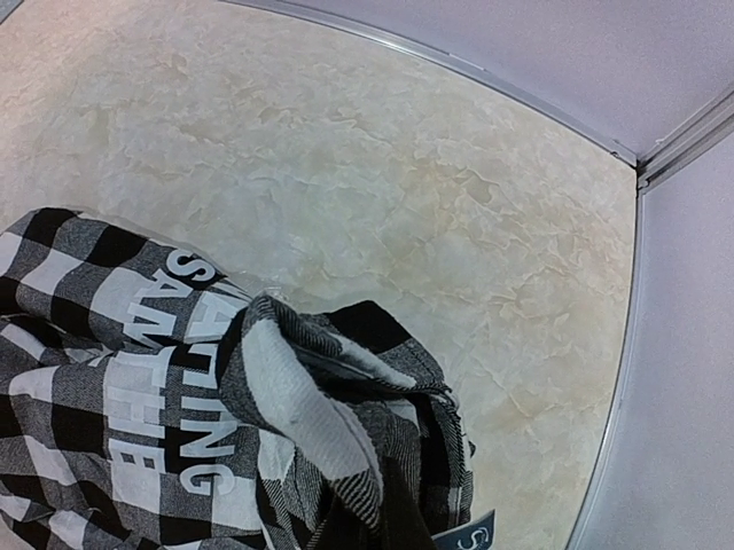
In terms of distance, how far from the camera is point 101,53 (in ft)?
1.08

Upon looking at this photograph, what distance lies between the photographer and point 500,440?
27.3 centimetres

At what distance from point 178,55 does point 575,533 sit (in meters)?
0.61

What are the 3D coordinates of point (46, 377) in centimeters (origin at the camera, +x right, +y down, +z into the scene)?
(-19.7, 6.3, 17.7)

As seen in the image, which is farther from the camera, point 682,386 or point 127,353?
point 682,386

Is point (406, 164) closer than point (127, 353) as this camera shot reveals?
No

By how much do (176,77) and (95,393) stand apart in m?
0.31

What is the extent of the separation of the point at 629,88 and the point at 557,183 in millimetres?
151

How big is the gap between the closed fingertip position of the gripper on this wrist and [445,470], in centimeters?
1.9

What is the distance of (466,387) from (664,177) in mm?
374

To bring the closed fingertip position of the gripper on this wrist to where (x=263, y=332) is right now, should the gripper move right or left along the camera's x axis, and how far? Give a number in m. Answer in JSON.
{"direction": "left", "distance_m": 0.026}

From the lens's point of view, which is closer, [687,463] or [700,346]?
[687,463]

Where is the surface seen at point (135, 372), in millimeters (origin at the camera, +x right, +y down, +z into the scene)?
(-132, 56, 191)

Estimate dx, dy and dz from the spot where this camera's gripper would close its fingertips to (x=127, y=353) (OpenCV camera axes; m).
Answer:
(-0.144, -0.006, 0.105)

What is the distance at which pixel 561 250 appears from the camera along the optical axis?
0.33 metres

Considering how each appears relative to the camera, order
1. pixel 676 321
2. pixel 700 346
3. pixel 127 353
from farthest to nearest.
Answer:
1. pixel 676 321
2. pixel 700 346
3. pixel 127 353

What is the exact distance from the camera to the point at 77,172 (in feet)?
0.94

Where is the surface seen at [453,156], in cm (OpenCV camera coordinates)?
(7.7, -10.7, 33.9)

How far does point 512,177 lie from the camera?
34.2 centimetres

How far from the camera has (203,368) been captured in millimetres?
199

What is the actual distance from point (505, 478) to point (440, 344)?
121mm

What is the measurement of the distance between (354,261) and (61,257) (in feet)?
0.76

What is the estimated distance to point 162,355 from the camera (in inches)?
7.81

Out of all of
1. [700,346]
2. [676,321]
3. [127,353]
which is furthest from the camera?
[676,321]

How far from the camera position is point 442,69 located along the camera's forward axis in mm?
372

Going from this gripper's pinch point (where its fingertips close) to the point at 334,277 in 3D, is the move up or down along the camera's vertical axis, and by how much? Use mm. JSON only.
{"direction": "up", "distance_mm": 50}

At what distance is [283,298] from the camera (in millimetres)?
283
